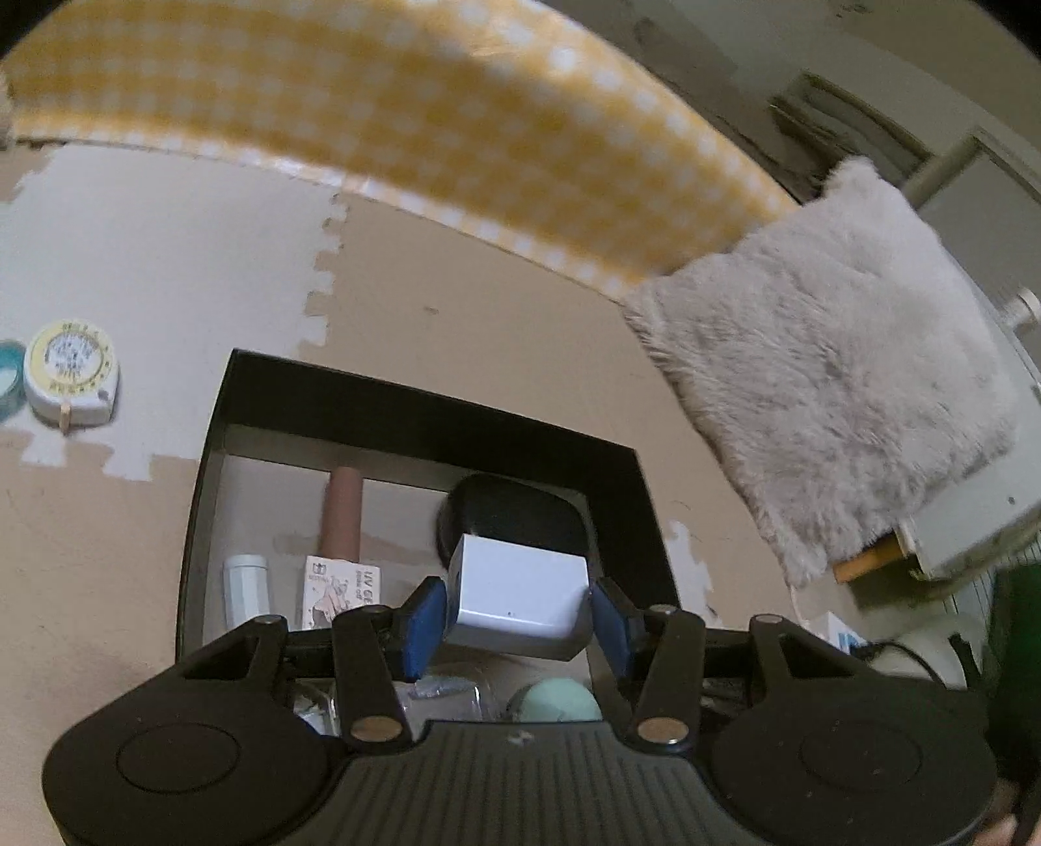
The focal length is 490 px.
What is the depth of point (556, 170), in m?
0.364
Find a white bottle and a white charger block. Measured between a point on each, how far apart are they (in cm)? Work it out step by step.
White bottle: pixel (247, 597), depth ≈ 15.4 cm
White charger block: pixel (518, 600), depth ≈ 14.0 cm
Gap across the image ≈ 10.0 cm
Depth gap = 15.4 − 14.0 = 1.4 cm
Distance = √(gap across the image² + depth gap²) = √(10.0² + 1.4²) = 10.1 cm
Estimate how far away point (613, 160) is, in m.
0.351
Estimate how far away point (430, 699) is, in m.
0.190
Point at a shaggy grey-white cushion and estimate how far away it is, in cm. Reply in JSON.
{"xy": [833, 356], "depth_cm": 36.8}
